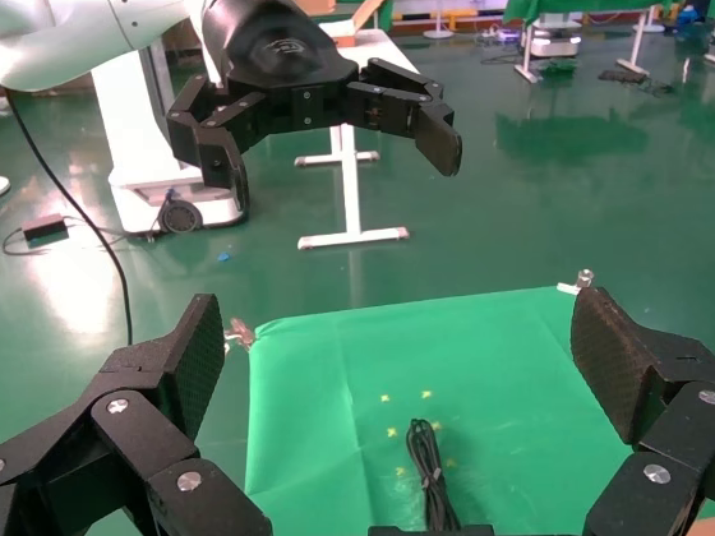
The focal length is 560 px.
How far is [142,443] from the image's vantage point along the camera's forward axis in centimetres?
9.0

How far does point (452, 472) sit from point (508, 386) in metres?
0.181

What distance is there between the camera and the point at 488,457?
717 mm

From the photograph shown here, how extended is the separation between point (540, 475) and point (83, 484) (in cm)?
69.3

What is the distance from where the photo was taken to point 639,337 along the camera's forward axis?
0.120 metres

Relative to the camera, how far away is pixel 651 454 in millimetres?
83

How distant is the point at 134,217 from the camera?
7.667ft

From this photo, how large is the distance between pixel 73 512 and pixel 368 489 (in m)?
0.637

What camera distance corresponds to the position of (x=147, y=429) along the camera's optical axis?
9.3 centimetres

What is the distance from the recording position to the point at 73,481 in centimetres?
9.2

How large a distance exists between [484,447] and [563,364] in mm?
215

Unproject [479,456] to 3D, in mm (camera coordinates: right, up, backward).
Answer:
(159, -245, -717)

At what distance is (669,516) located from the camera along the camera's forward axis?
0.235ft

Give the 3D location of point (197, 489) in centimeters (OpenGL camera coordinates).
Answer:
(-2.3, -3.2, -7.9)

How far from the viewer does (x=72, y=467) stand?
0.092m

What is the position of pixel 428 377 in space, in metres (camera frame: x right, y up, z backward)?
(0.108, -0.166, -0.843)
